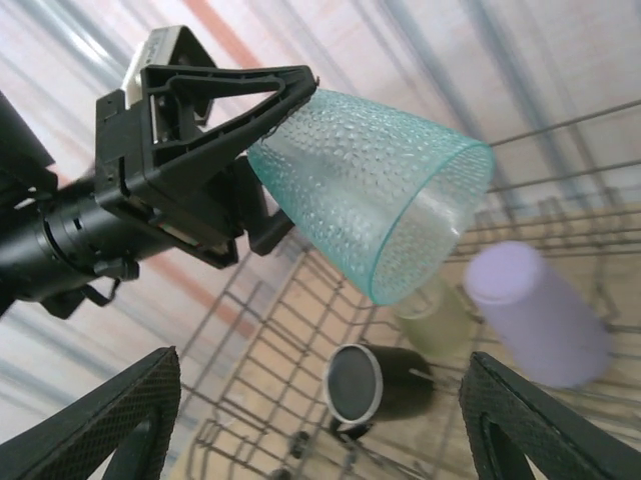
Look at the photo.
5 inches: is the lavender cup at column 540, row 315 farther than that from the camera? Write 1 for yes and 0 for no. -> 1
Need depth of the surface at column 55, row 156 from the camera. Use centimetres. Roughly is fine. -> 74 centimetres
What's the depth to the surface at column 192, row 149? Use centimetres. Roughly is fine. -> 16 centimetres
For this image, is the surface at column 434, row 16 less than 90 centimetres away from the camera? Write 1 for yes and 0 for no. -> 1
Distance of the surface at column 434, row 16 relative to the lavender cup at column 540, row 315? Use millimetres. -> 364 millimetres
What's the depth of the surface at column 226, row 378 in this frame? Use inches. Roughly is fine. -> 34 inches
